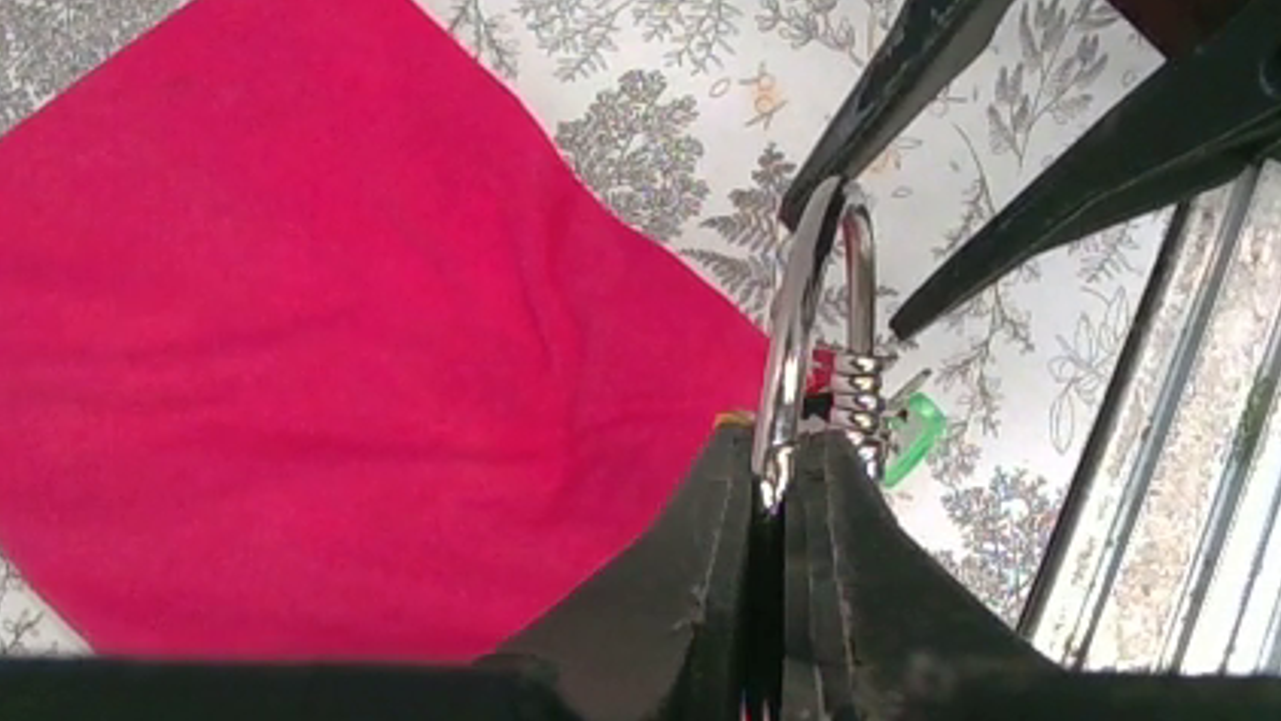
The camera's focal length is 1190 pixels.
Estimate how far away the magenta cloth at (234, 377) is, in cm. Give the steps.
True size ≈ 21.6 cm
Endpoints: (13, 557), (538, 132)
Size in pixels = √((538 - 13)² + (557 - 132)²) = 675 px
Depth = focal length · true size / size in pixels = 1190 · 21.6 / 675 = 38.1 cm
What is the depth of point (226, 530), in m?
0.370
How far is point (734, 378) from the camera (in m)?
0.385
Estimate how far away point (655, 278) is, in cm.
39.1
